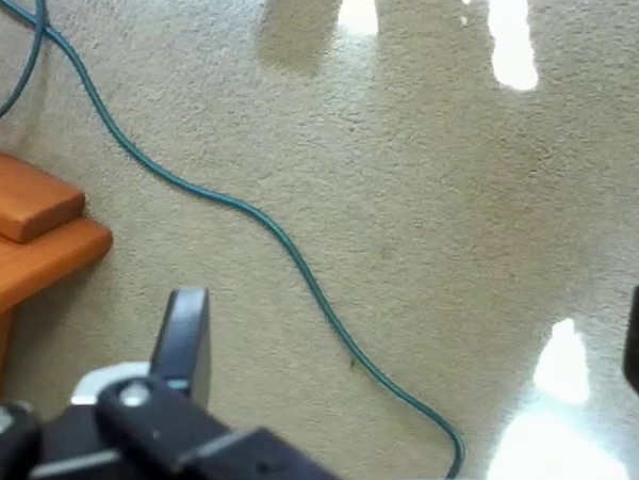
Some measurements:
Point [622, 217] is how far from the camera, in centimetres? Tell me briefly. The camera is separated from point [622, 217] by 79.7 cm.
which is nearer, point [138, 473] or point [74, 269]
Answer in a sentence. The nearer to the camera, of point [138, 473] and point [74, 269], is point [138, 473].
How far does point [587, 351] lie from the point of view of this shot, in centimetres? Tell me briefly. The z-distance from the camera to point [587, 351] is 84.9 cm.
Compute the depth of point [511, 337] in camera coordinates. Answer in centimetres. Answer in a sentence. The distance from the camera to point [511, 337] comes out to 86.8 cm.
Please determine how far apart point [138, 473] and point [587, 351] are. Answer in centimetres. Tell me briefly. As the crow flies, point [138, 473] to point [587, 351] is 80.6 cm.
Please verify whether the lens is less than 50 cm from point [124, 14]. No.
